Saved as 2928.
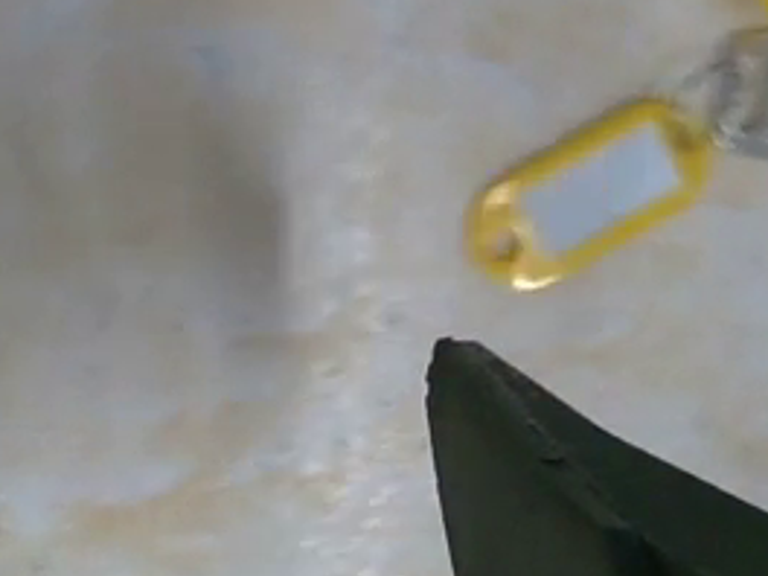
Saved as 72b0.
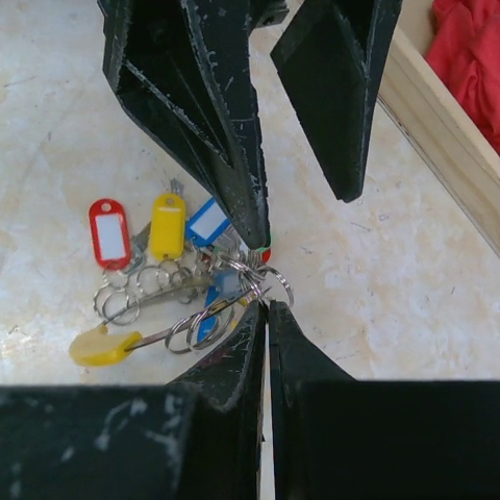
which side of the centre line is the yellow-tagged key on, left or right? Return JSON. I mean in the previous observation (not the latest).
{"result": "right"}
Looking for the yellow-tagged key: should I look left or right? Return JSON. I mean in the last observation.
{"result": "left"}
